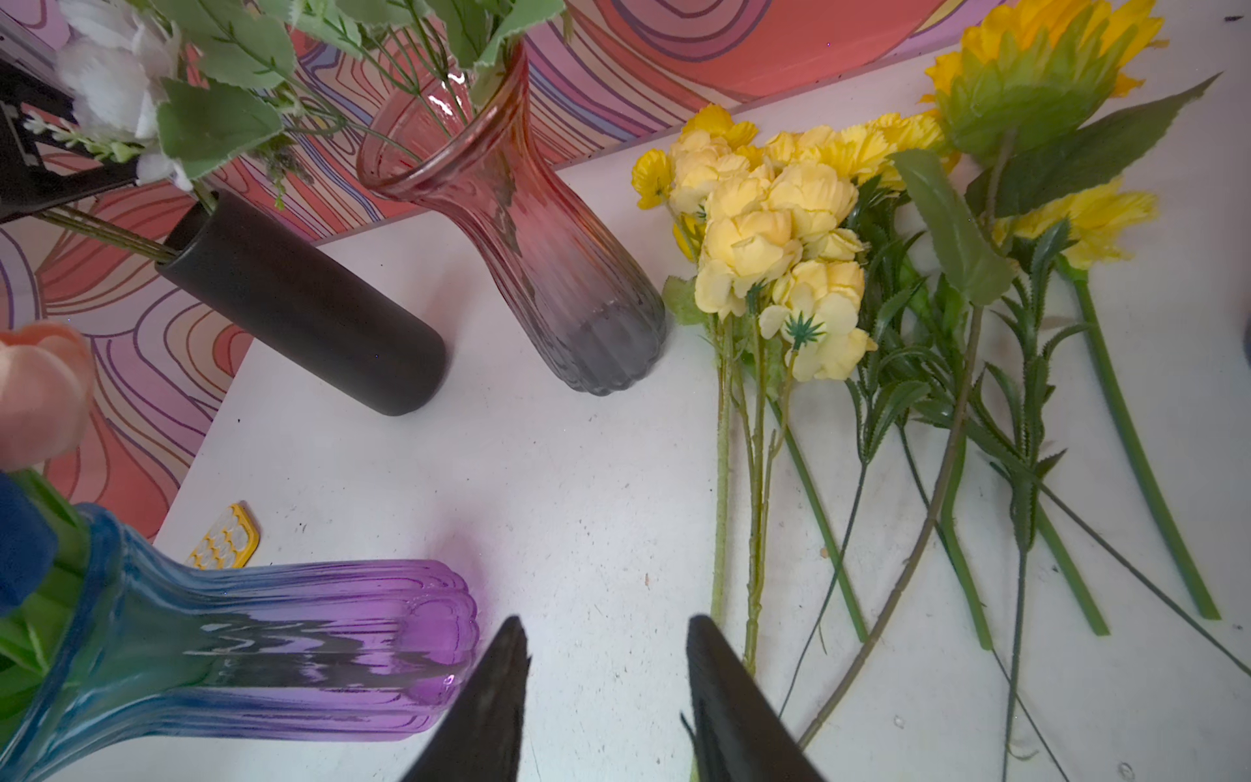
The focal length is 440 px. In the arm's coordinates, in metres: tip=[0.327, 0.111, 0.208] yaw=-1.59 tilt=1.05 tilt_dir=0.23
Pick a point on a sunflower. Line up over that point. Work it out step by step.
Sunflower: at (1044, 73)
Spot straight below the gripper: (740, 657)
Error right in the picture ≈ 0.193 m
Error up in the picture ≈ 0.226 m
Picture right, in the arm's axes = (cos(yaw), sin(yaw)) = (cos(-1.59), sin(-1.59)) = (-0.019, -1.000)
Picture up, in the arm's axes = (-sin(yaw), cos(yaw)) = (1.000, -0.019)
Move = error right × picture right + error up × picture up = 0.193 × (-0.019, -1.000) + 0.226 × (1.000, -0.019) = (0.222, -0.197) m
New position = tip + move = (0.327, 0.111) + (0.222, -0.197) = (0.549, -0.086) m
Distance to move = √(0.222² + (-0.197)²) = 0.297 m
Lined up before moving (within 0.02 m)? 0.297 ≥ 0.02, so no
